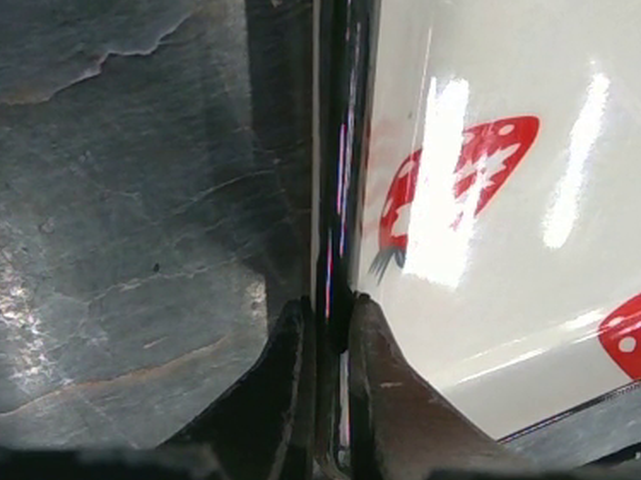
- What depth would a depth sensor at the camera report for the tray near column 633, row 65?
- 5.6 in.
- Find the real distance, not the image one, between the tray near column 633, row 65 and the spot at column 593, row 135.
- 0.7 in.
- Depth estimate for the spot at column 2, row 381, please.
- 5.6 in.
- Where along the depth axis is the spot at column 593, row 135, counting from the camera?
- 6.1 in.
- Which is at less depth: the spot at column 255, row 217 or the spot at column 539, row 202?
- The spot at column 255, row 217.
